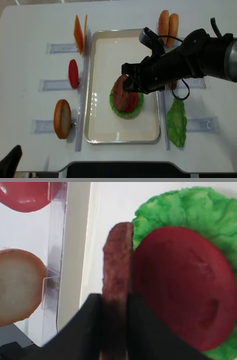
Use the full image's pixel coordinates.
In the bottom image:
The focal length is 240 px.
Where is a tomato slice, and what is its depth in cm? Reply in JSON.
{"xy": [182, 288], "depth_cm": 15.6}
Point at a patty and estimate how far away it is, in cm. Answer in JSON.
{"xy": [118, 262], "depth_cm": 11.1}
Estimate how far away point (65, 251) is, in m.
0.266
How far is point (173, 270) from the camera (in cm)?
16.0
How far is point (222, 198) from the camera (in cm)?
14.5
